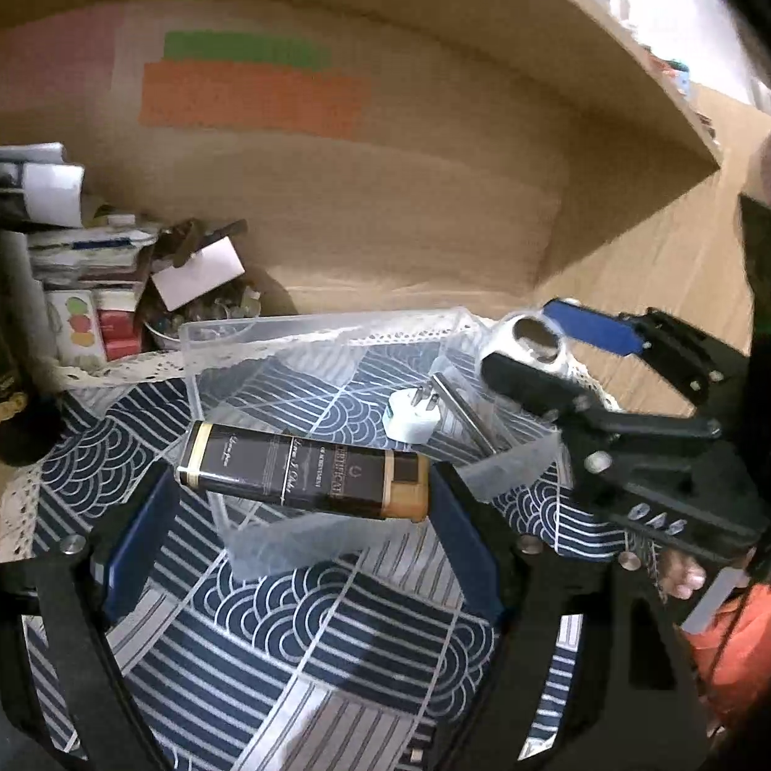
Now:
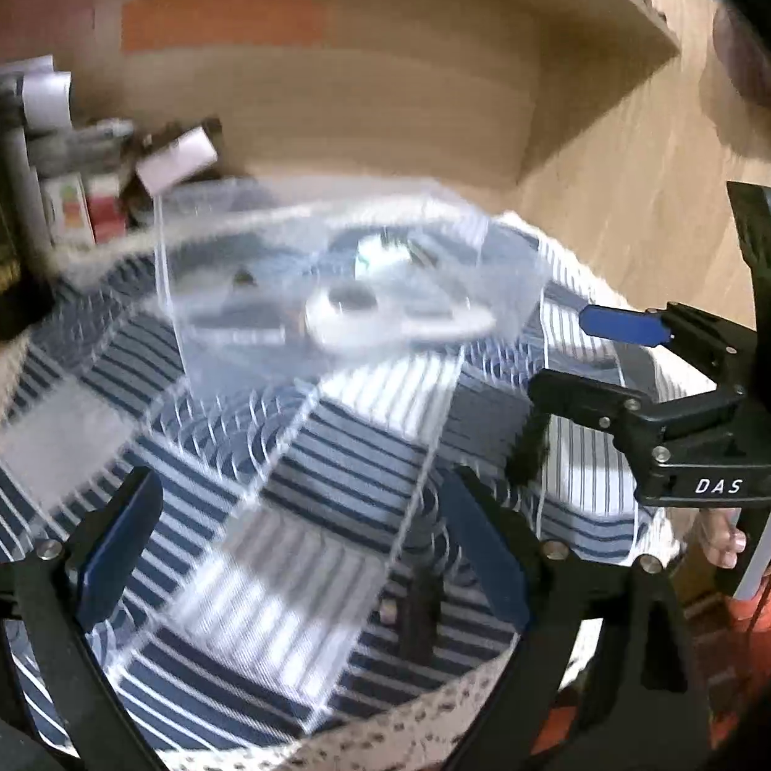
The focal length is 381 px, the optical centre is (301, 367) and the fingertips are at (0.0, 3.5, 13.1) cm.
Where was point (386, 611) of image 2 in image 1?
[415, 756]
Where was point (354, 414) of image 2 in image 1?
[388, 585]
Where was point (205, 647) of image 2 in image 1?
out of view
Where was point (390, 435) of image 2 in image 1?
[421, 603]
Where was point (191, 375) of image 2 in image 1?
[230, 553]
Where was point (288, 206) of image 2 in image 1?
[315, 329]
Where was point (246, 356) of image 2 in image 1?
[284, 529]
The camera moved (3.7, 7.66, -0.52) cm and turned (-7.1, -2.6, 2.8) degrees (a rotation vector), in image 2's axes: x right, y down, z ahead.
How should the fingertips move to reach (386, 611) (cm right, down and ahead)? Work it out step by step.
In image 1: (415, 756)
Lens distortion: too large to triangulate
Depth ~ 13.5 cm
Right of the camera ~ 3.6 cm
Down from the camera ~ 10.4 cm
Offset = (right, down, depth) - fingertips = (3.6, 10.4, 13.5) - (0.0, 3.5, 13.1) = (3.6, 6.9, 0.4) cm
Between the fingers? no
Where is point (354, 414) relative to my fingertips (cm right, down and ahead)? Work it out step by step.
In image 1: (388, 585)
Lens distortion: too large to triangulate
Depth ~ 21.2 cm
Right of the camera = (x - centre x) * depth / focal length = (354 - 301) * 21.2 / 381 = 2.9 cm
Down from the camera = (y - centre y) * depth / focal length = (414 - 367) * 21.2 / 381 = 2.6 cm
Offset = (right, down, depth) - fingertips = (2.9, 2.6, 21.2) - (0.0, 3.5, 13.1) = (2.9, -0.9, 8.1) cm
Between the fingers? no
